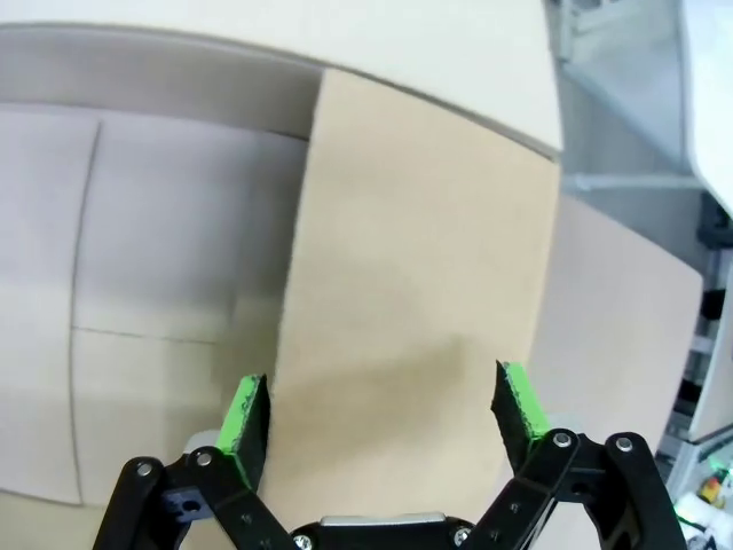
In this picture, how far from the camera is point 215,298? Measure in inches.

8.8 in

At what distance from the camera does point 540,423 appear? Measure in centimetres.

10.9 cm

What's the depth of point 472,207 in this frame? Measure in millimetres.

158 mm

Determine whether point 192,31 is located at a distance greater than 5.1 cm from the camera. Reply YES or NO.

YES

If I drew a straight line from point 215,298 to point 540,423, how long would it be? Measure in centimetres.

17.8 cm

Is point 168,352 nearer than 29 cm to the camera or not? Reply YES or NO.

YES

